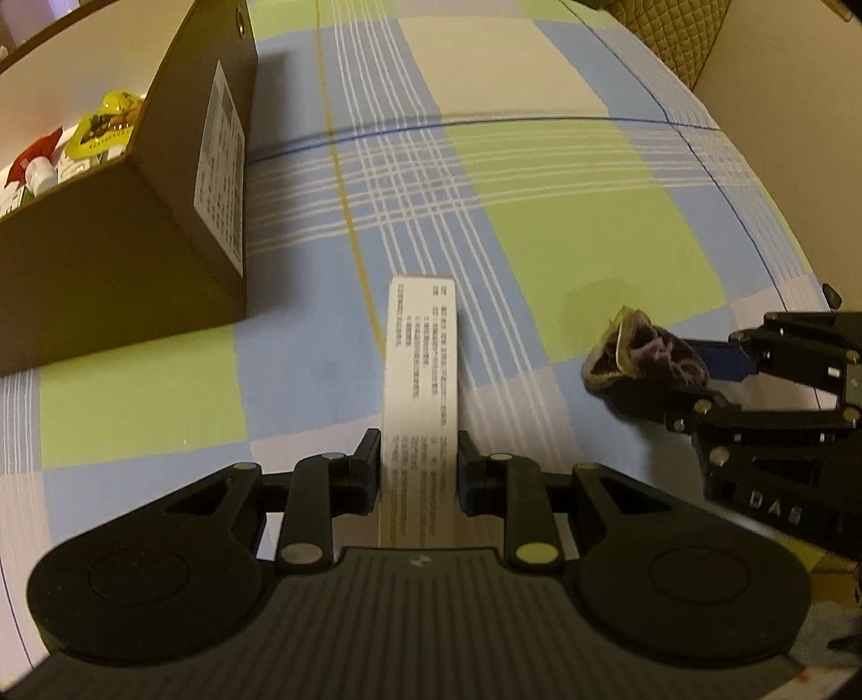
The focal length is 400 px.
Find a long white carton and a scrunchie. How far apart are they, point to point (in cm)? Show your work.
Long white carton: at (421, 377), depth: about 13.7 cm
Scrunchie: at (640, 355), depth: about 15.1 cm
Gap across the image: about 9.3 cm
Depth gap = 15.1 - 13.7 = 1.4 cm
Distance = sqrt(gap across the image^2 + depth gap^2) = sqrt(9.3^2 + 1.4^2) = 9.4 cm
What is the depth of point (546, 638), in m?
0.04
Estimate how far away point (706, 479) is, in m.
0.10
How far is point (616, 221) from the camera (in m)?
0.22
